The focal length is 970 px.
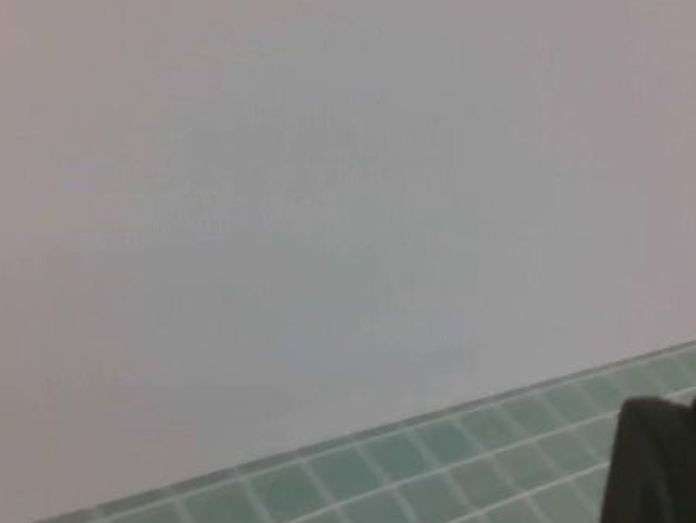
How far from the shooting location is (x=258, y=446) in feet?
2.092

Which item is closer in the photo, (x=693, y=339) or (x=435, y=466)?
(x=435, y=466)

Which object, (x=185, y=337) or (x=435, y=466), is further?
(x=435, y=466)

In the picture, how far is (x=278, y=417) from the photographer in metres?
0.632

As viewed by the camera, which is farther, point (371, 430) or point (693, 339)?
point (693, 339)

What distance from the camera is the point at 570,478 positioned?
699 millimetres

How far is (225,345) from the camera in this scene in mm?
568

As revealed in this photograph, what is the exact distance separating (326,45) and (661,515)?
1.310 feet

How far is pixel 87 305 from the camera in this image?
0.498 m

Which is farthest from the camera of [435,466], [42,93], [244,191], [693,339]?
[693,339]

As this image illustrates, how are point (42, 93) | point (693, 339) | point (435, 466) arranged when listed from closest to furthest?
1. point (42, 93)
2. point (435, 466)
3. point (693, 339)

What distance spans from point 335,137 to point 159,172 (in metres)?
0.099

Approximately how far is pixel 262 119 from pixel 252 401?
0.207 metres

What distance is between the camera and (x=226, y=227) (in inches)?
20.09

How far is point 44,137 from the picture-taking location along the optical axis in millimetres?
422

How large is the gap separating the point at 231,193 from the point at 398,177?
0.106m

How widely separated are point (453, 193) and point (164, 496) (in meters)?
0.254

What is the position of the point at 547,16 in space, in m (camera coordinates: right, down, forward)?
(0.110, -0.135, 0.538)

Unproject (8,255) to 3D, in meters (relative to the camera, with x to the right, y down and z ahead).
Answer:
(-0.159, -0.003, 0.452)

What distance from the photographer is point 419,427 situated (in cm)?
70.1

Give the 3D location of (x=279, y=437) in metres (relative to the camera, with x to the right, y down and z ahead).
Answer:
(-0.045, 0.116, 0.644)

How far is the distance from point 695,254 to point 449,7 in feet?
1.259

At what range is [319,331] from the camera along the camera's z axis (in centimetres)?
60.3
